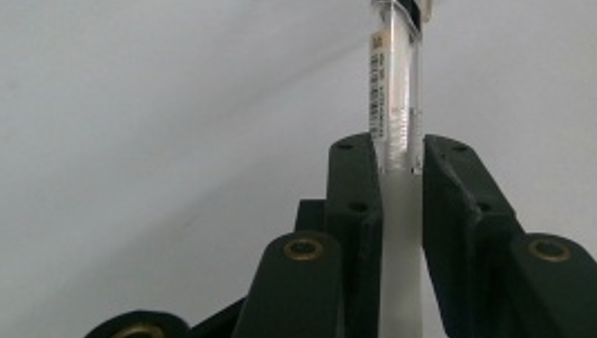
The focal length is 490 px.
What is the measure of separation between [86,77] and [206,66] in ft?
0.14

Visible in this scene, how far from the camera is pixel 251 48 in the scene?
19.6 cm

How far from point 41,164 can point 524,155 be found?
0.585 feet

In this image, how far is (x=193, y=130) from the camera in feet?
0.60

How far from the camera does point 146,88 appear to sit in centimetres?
18.7

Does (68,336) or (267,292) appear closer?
(267,292)

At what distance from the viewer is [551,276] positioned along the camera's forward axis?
0.06m

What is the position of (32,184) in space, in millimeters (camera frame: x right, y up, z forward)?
(-87, -5, 173)

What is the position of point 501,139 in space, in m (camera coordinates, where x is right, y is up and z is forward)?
(0.084, 0.012, 0.191)

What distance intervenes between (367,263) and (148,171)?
0.382 ft

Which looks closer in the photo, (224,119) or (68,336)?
(68,336)

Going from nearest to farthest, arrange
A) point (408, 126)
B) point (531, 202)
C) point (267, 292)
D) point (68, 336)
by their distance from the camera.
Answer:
point (267, 292) → point (408, 126) → point (68, 336) → point (531, 202)

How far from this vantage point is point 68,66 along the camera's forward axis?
0.617ft

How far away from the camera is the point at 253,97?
0.621ft

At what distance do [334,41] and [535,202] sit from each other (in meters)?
0.10

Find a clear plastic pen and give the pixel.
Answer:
(396, 83)

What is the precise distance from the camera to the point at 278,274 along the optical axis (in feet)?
0.23

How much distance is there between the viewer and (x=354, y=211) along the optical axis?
8.2 centimetres
